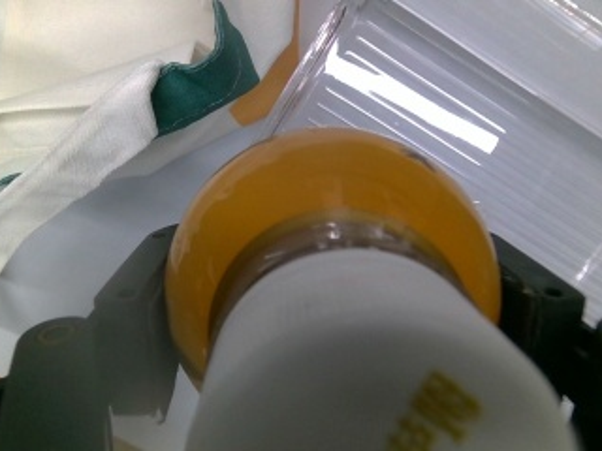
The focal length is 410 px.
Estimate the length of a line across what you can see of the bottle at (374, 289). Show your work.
Real size ≈ 6.4 cm
Opposite edges: (168, 290), (499, 289)
Apparent size = √((499 - 168)² + (290 - 289)²) = 331 px
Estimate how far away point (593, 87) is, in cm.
23.3
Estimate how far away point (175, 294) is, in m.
0.08
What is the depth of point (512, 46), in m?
0.23
